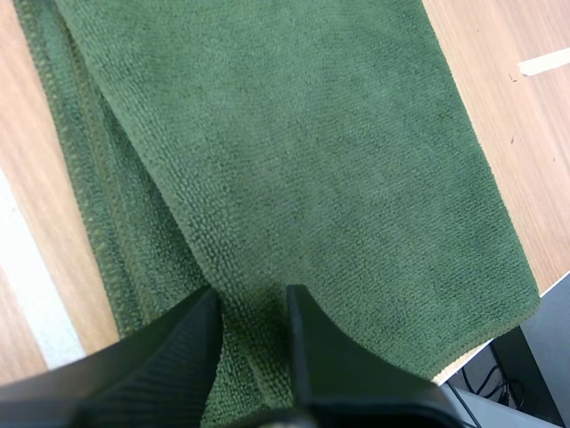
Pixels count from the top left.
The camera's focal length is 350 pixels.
farther one between pixel (58, 214) and pixel (271, 17): Pixel (271, 17).
lens-to-pixel (380, 256) distance: 7in.
pixel (227, 308) camera range: 5in.
pixel (226, 254) distance from viewpoint: 5in.
depth at pixel (380, 105): 7in.
measured depth of pixel (331, 242): 6in.
